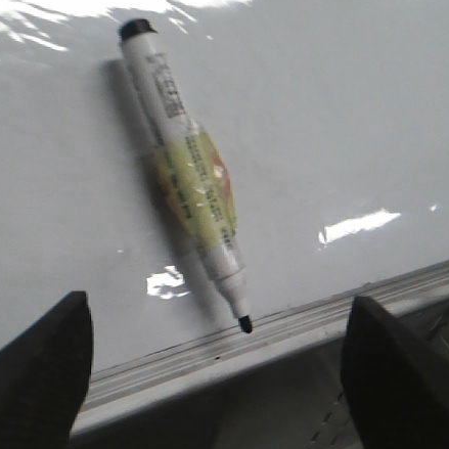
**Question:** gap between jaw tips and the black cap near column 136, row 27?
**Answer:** 12.4 cm

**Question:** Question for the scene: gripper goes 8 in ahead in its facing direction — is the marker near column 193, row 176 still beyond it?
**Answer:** nope

